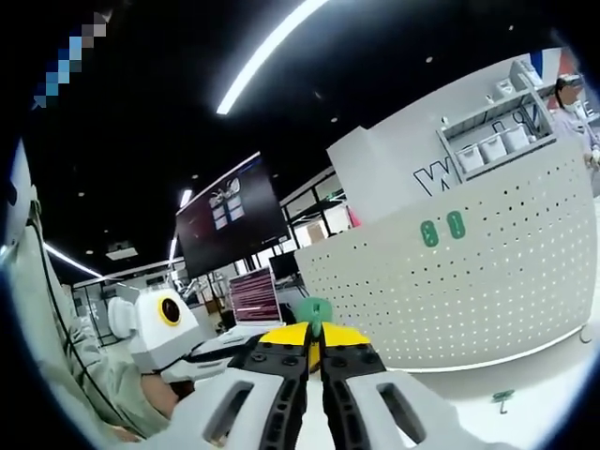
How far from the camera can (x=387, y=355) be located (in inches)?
14.79

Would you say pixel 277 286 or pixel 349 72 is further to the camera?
pixel 277 286

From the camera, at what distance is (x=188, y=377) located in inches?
3.33

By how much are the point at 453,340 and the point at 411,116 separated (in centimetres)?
295.4

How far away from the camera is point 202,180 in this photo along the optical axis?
2.808 meters

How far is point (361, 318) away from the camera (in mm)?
415

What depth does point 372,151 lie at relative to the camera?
104.32 inches

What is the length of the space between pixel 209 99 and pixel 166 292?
2.150 metres

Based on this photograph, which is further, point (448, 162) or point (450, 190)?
point (448, 162)

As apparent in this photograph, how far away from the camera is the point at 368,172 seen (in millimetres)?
2739

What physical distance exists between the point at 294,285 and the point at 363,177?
182.5cm

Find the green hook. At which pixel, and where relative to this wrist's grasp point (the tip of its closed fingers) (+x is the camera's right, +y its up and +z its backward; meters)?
(316,314), offset (-0.008, -0.002, 0.001)

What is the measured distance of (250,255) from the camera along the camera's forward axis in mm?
709

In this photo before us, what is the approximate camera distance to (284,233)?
2.156 ft

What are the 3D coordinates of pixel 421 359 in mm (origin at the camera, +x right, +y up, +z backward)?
(239, -282, -318)

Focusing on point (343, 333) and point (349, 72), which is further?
point (349, 72)

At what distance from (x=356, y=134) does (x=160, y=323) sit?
317.3 cm

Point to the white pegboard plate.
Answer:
(487, 282)

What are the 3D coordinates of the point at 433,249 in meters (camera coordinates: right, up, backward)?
(0.205, -0.032, -0.290)
